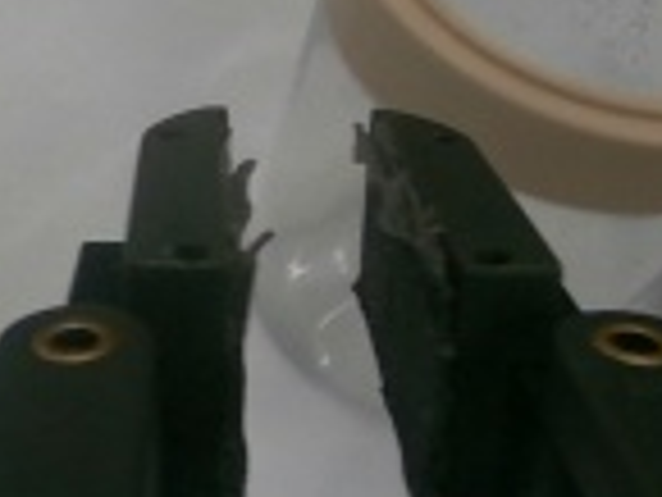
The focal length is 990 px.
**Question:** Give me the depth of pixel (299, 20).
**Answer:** Roughly 11.0 inches.

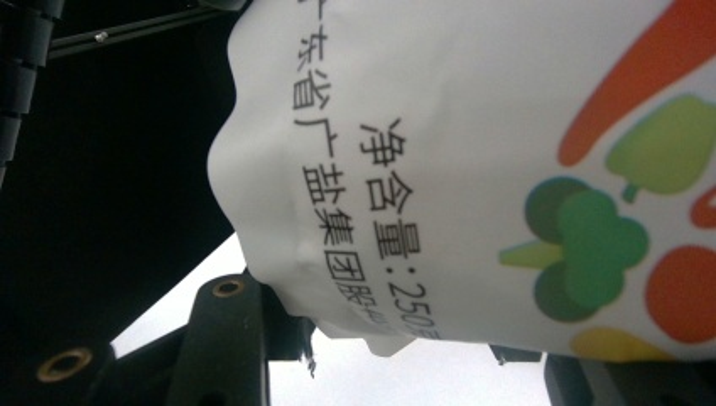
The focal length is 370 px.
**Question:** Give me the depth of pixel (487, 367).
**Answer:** Roughly 8.0 inches.

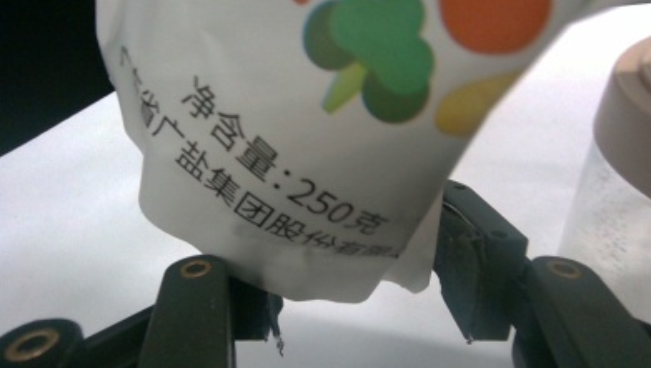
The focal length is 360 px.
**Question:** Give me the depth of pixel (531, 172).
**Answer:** Roughly 7.8 inches.

